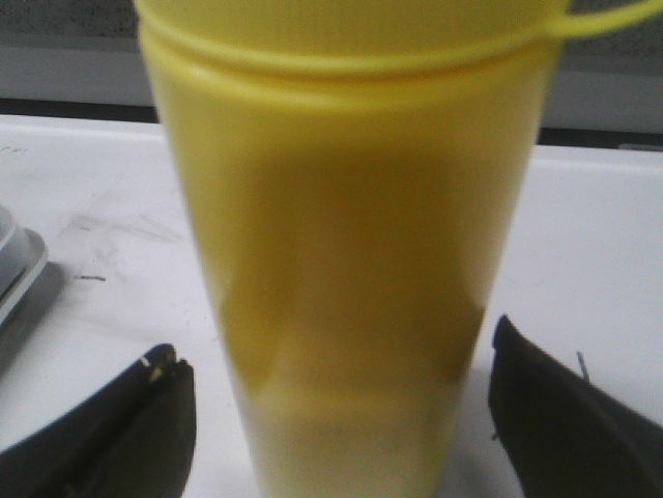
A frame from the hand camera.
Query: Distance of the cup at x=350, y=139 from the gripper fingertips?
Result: About 6.4 cm
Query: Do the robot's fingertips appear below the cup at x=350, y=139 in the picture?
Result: Yes
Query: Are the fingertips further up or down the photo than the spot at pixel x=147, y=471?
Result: Up
